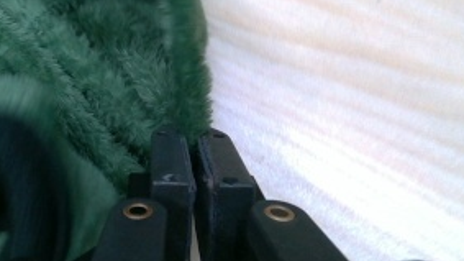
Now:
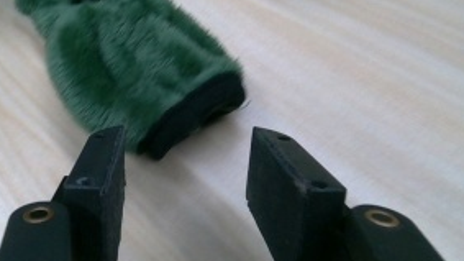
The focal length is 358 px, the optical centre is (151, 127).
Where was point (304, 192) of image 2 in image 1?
on the gripper
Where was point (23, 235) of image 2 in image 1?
on the gripper
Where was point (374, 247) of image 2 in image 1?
on the gripper
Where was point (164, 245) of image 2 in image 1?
out of view
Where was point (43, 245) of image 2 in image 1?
on the gripper
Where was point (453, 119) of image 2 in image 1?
out of view
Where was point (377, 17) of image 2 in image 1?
out of view
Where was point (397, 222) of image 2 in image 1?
on the gripper
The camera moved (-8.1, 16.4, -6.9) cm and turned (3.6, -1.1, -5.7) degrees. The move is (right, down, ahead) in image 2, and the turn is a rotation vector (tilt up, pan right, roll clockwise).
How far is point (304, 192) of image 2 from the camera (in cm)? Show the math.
In image 1: it moves with the camera, so can't triangulate
Depth by eye: about 6.8 cm
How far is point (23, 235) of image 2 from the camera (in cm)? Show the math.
In image 1: it moves with the camera, so can't triangulate
Depth by eye: about 6.1 cm
